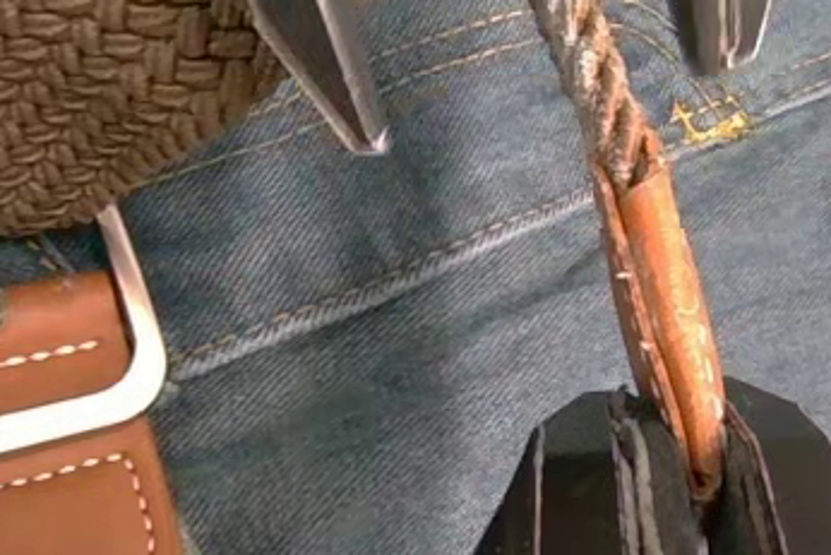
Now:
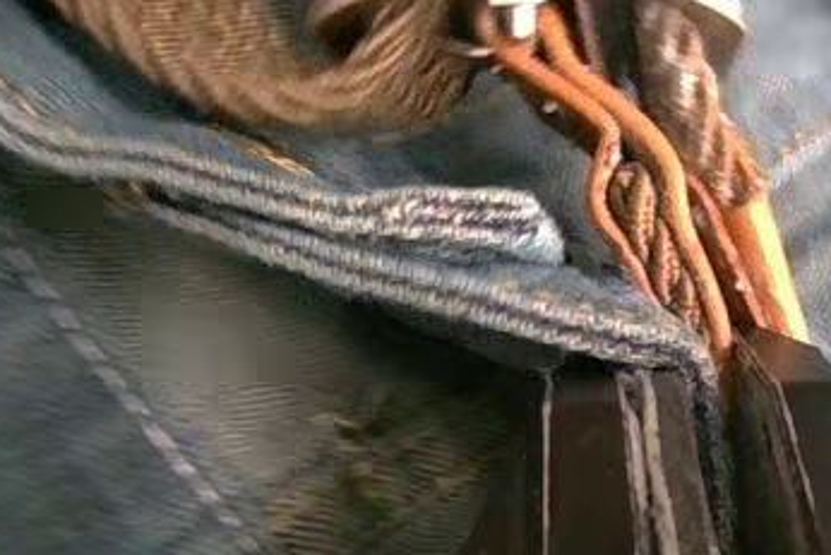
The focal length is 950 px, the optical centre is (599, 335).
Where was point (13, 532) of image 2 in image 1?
out of view
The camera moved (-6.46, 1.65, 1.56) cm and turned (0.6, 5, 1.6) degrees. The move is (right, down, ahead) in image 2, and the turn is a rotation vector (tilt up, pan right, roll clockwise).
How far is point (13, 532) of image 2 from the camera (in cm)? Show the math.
In image 1: out of view, so can't triangulate
Estimated depth ~ 12.0 cm
